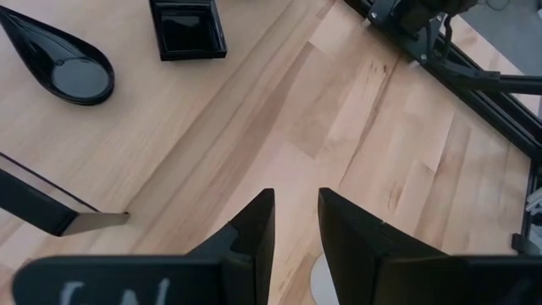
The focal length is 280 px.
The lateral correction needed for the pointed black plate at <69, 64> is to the left.
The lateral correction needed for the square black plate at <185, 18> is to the left.
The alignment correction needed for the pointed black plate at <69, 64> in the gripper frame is 17.8 cm left and 4.9 cm up.
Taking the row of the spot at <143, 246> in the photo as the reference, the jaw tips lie above it.
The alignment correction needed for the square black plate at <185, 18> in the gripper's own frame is 9.8 cm left and 9.1 cm up.
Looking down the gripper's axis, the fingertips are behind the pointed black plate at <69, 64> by 13.7 cm.
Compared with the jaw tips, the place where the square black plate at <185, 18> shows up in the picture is higher.
